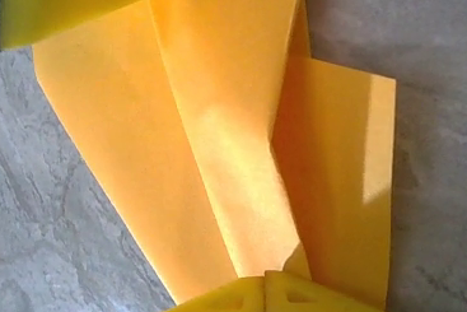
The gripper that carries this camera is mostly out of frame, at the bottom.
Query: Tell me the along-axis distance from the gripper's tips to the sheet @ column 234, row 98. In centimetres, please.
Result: 1.6 cm from the fingertips.
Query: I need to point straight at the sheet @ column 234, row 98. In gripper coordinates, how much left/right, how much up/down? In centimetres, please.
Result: You'd move 0.6 cm left and 3.5 cm up.
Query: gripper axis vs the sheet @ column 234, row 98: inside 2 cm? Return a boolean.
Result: False
